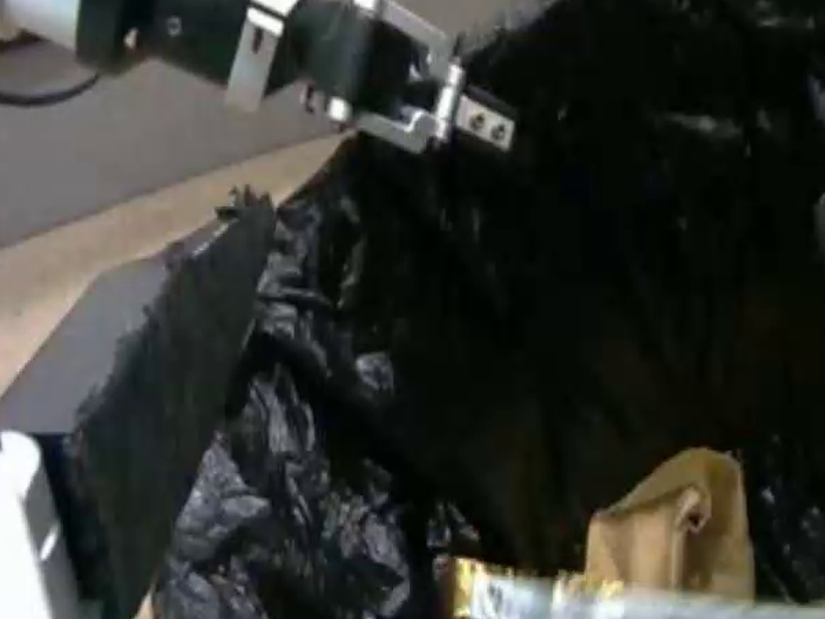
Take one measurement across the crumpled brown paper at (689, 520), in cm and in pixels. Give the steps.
Real span ≈ 7.9 cm
Opposite edges: (599, 509), (748, 528)
Span in the image = √((748 − 599)² + (528 − 509)²) = 150 px
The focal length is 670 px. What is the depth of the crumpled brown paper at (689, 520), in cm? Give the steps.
Distance = focal length × real span / span in the image = 670 × 7.9 / 150 = 35.3 cm
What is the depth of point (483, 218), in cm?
31.8
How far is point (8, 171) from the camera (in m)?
0.692
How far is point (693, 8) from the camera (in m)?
0.272
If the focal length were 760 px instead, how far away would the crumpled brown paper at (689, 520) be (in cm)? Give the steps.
Distance = focal length × real span / span in the image = 760 × 7.9 / 150 = 40.0 cm
